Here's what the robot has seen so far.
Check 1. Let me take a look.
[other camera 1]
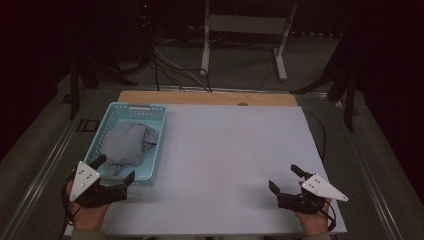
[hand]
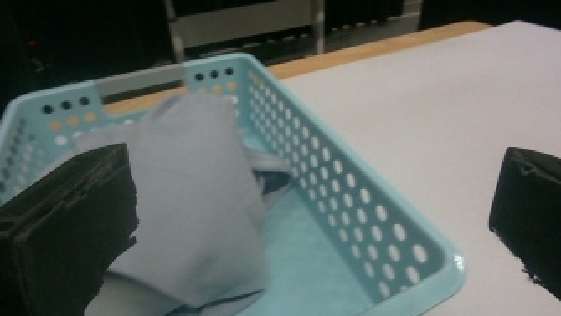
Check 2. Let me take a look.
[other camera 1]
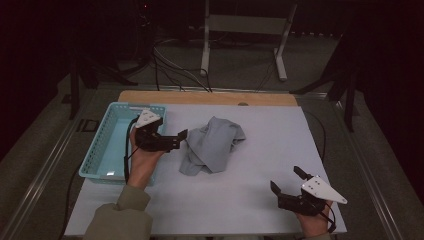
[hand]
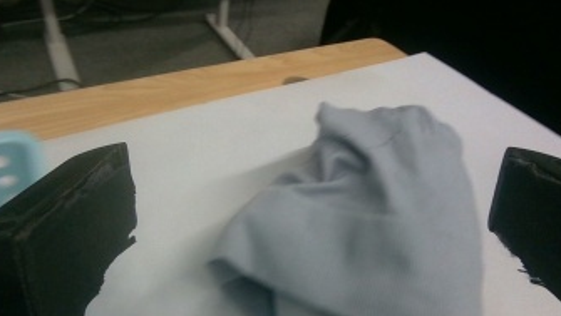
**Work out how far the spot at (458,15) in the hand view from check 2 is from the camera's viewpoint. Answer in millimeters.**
1029

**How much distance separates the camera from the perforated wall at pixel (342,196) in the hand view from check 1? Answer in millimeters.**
233

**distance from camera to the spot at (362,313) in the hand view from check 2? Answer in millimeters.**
176

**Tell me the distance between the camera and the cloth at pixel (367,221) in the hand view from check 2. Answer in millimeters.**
194

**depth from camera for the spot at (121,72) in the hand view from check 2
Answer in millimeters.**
1426

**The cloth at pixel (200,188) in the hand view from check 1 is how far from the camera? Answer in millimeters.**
185

